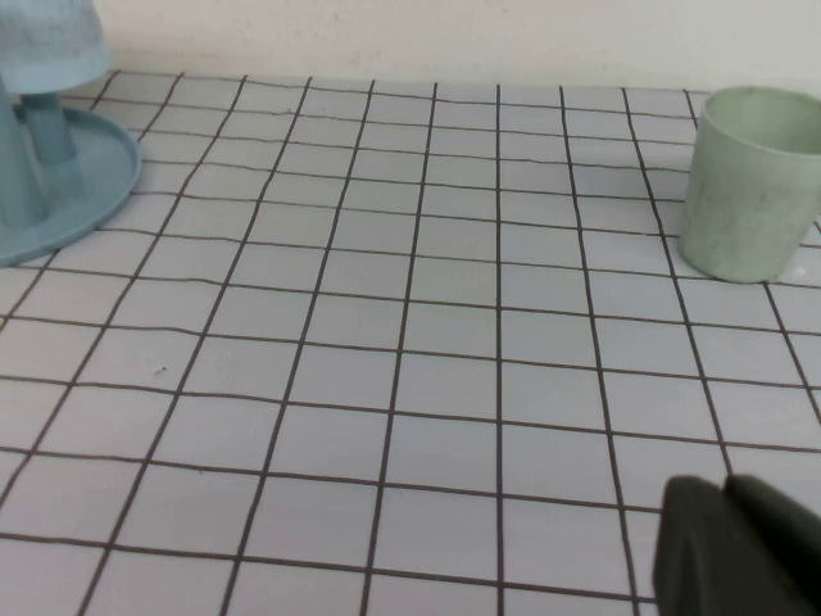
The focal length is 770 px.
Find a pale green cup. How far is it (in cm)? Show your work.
Position in the image: (751, 181)
Edges: (739, 282), (772, 88)
Apparent size = √((772 − 739)² + (282 − 88)²) = 197 px
Physical size ≈ 10.0 cm
Depth = focal length × physical size ÷ apparent size = 770 × 10.0 ÷ 197 = 39.1 cm
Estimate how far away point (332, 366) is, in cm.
34.5
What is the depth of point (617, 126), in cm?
52.6
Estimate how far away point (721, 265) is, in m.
0.400
